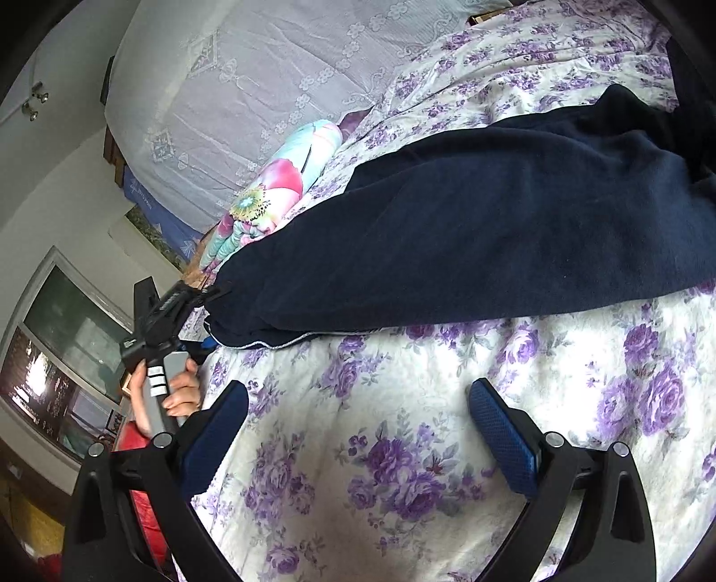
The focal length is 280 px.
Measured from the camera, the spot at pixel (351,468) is 11 cm away.
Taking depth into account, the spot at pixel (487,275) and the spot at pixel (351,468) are 11 cm apart.
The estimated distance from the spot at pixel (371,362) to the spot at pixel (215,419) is 9 cm.
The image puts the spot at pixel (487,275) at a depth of 11 cm.
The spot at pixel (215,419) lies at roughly 8 cm from the camera.
